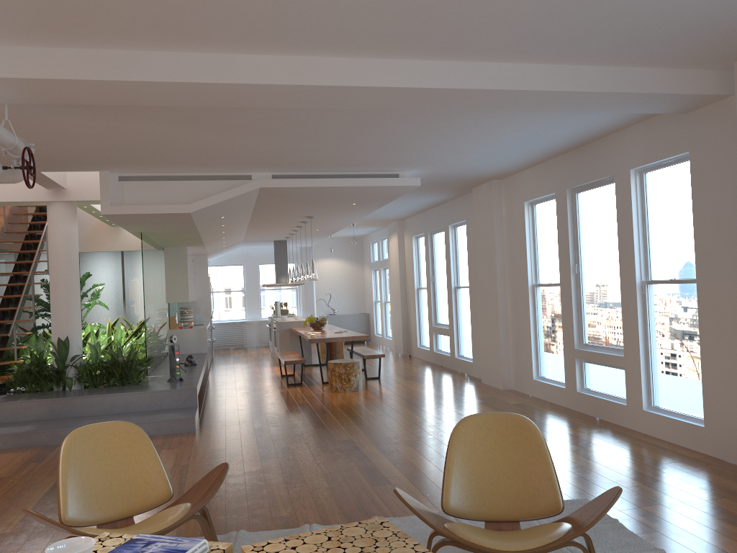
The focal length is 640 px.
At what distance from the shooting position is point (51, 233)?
24.5ft

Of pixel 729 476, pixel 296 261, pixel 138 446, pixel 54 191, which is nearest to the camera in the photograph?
pixel 138 446

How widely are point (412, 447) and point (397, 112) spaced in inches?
110

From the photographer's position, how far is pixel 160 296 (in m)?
10.5

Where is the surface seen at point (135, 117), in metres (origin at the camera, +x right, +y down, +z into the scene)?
(-1.68, -1.15, 4.61)

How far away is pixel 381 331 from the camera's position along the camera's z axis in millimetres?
15456

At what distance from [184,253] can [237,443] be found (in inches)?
239

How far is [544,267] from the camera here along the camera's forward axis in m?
7.49

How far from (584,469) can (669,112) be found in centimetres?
277

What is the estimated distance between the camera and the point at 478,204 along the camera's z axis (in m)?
8.71

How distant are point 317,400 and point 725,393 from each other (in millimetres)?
4750

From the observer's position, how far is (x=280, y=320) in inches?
497

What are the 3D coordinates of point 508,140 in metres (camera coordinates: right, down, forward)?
(1.31, -1.27, 5.97)

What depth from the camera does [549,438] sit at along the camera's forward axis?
5616 millimetres

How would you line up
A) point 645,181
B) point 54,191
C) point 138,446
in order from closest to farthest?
point 138,446, point 645,181, point 54,191

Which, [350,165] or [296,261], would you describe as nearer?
[350,165]

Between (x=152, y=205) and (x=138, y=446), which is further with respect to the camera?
(x=152, y=205)

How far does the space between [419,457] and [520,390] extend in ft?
10.4

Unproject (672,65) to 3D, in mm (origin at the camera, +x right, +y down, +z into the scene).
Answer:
(2048, -1423, 4298)

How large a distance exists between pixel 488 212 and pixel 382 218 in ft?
13.5

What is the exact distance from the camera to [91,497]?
320cm

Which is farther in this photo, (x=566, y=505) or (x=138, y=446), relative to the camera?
(x=566, y=505)

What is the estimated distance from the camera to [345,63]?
387 cm
